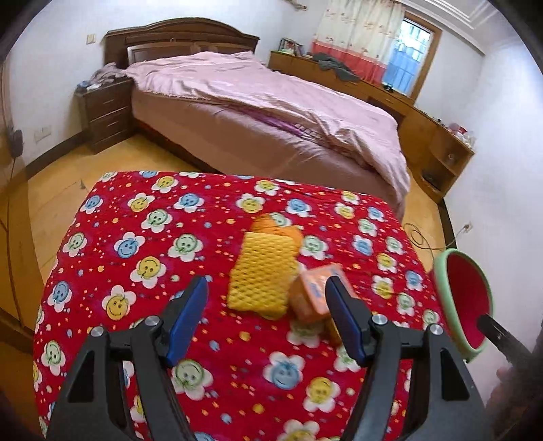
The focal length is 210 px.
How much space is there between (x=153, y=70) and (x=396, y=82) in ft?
10.831

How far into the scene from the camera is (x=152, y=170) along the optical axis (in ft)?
3.685

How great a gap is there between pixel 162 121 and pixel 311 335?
4.581 feet

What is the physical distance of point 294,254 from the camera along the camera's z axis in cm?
21.0

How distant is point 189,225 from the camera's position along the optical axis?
0.819 ft

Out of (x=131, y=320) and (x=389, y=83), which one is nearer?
(x=131, y=320)

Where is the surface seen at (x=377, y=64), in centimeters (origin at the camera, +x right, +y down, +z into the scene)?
(158.9, -235.5, 207.7)

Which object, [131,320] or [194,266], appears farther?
[194,266]

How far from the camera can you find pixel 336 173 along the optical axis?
0.755m

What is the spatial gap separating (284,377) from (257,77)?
1877mm

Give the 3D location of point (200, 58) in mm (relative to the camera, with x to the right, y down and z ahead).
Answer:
(-645, -1562, 1430)

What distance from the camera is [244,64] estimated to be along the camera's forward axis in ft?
5.801

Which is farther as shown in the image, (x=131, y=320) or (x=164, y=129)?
(x=164, y=129)

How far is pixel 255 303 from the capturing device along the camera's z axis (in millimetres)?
186

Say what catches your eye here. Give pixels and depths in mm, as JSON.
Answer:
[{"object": "yellow waffle-textured packet", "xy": [261, 273], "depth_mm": 199}, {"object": "pink cover", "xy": [272, 112], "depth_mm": 824}, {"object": "orange wrapper", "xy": [277, 227], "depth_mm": 245}, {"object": "red flower-print blanket", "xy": [153, 237], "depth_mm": 224}, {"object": "small orange box", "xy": [316, 293], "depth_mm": 174}, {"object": "dark nightstand", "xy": [105, 112], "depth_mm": 1002}]

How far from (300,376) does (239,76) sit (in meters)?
1.747

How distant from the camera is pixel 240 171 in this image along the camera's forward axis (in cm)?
98.3

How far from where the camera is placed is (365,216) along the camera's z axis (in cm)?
34.5
